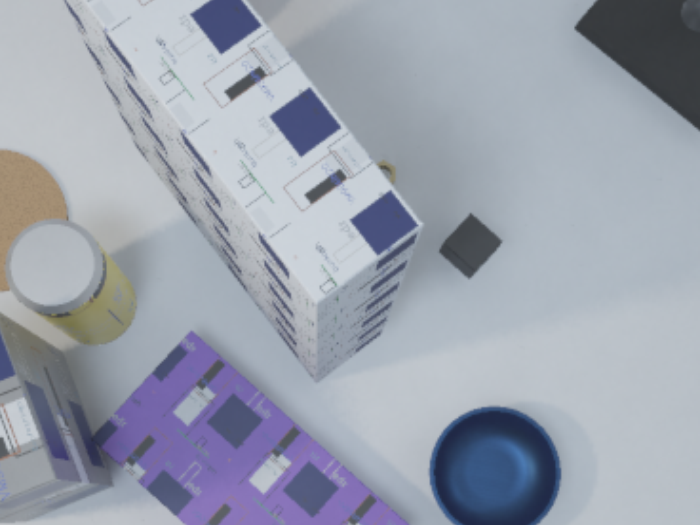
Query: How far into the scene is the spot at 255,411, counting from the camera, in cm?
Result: 74.9 centimetres
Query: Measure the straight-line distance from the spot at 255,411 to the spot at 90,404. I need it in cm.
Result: 11.3 centimetres
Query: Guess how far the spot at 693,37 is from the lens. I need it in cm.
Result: 82.6 centimetres
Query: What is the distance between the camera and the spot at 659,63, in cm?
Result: 82.1 centimetres
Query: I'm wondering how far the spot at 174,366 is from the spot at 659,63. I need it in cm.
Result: 38.1 centimetres
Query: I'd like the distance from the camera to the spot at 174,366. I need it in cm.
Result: 75.4 centimetres
